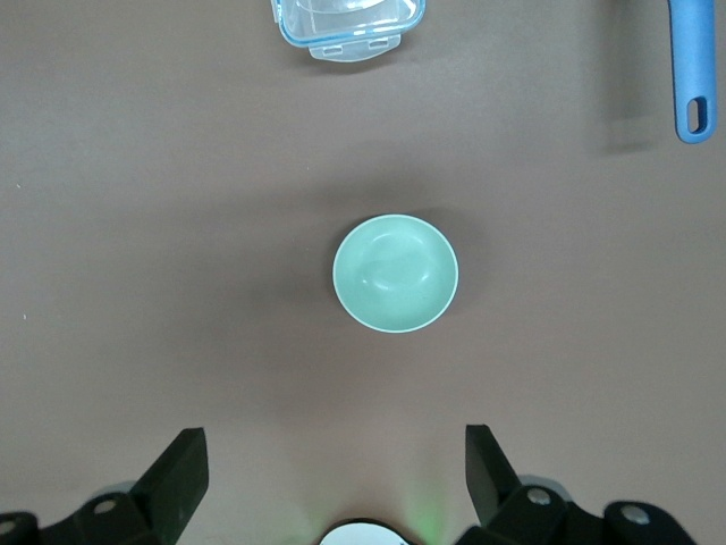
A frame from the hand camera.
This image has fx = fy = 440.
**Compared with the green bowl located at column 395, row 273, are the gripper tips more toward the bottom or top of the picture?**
Bottom.

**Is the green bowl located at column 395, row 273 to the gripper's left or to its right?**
Right.

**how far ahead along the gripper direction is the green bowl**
35.4 cm.

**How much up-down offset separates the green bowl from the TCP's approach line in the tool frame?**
2.0 cm up.

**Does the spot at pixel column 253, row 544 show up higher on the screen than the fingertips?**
No.

